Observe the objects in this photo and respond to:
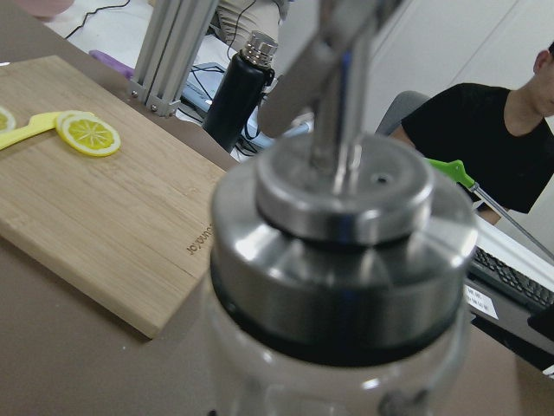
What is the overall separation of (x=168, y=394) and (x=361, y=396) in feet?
0.540

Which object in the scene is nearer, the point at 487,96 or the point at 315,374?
the point at 315,374

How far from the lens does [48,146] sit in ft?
1.290

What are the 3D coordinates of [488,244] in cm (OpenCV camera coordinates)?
(55.2, 10.0, 104.9)

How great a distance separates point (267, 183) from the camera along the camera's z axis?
0.178 m

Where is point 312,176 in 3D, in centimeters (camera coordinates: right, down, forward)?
(1.5, -1.4, 18.1)

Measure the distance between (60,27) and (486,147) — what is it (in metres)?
1.197

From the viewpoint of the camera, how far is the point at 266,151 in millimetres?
197

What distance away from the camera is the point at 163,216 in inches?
15.71

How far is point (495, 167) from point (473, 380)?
99.1 cm

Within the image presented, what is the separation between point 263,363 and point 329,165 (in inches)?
3.78

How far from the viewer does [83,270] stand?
31.6cm

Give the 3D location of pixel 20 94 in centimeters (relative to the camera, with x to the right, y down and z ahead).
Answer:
(-27.7, -12.1, 42.9)

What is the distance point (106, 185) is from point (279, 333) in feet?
0.952

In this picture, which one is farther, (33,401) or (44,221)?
(44,221)

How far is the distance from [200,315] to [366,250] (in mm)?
228

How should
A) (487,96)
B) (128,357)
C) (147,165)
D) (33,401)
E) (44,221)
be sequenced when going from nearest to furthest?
(33,401)
(128,357)
(44,221)
(147,165)
(487,96)

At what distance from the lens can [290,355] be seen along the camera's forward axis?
0.171 m

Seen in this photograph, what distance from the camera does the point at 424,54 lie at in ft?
6.935

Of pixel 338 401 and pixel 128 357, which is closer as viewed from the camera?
pixel 338 401

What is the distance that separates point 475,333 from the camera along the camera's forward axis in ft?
1.772

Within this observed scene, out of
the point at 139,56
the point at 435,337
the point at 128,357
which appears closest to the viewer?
the point at 435,337

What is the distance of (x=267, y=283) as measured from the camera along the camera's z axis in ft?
0.538
